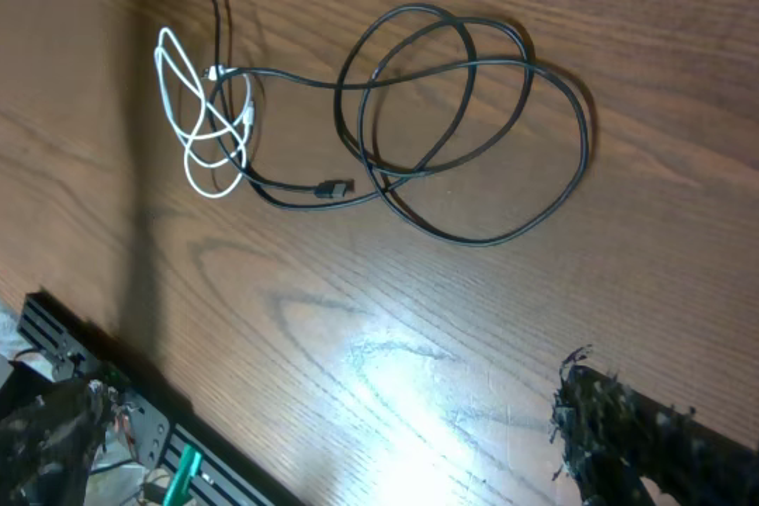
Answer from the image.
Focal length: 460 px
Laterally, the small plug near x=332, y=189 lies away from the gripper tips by 1.1 centimeters right.
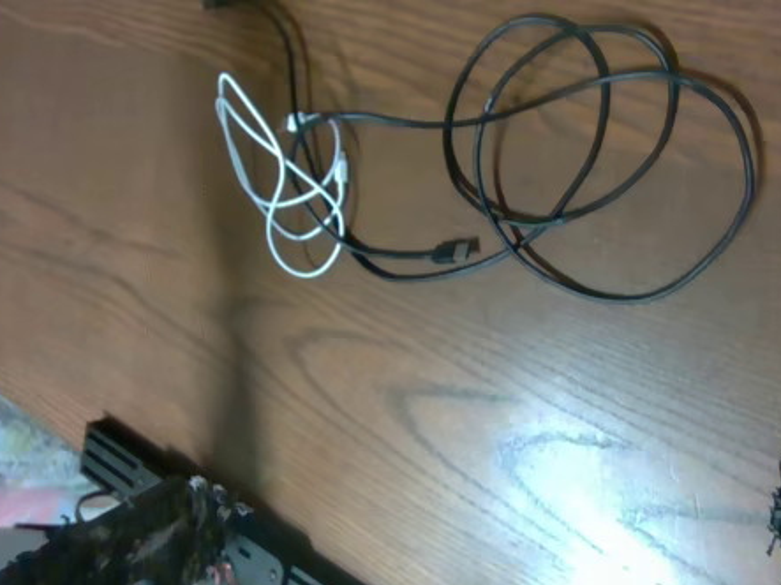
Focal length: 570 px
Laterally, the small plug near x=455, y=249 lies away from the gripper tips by 1.7 centimeters left.
